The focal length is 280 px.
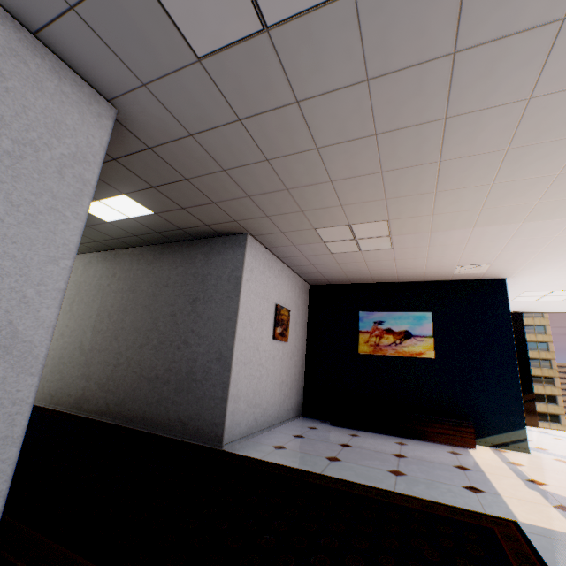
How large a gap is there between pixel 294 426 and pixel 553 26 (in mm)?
5590

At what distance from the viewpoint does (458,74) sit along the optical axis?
5.95 feet

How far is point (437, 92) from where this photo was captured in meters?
1.94

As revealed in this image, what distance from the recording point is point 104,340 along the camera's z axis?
5008mm

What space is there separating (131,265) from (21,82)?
12.7ft

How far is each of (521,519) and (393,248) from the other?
3.33 m

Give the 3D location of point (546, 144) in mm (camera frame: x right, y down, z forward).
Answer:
(2141, -1122, 2295)

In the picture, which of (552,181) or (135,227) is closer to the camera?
(552,181)

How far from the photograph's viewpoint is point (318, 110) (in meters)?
2.15

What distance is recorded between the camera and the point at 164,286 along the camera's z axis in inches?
188

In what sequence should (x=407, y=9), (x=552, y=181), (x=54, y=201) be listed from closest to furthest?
(x=407, y=9)
(x=54, y=201)
(x=552, y=181)

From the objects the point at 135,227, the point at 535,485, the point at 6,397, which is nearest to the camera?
the point at 6,397

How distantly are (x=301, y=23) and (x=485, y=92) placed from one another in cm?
131

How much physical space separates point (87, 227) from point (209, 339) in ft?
9.14

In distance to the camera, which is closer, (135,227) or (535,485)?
(535,485)

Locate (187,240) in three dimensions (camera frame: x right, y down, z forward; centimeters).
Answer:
(-163, -72, 485)

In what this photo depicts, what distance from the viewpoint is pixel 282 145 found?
8.30 feet

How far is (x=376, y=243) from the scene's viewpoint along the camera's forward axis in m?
4.38

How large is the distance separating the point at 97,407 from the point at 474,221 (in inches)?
244

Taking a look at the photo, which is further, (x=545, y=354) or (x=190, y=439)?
(x=545, y=354)

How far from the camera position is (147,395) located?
4297 millimetres

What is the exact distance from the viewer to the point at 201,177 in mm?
3080

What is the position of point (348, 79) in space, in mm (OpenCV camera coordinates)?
(436, -1367, 1898)
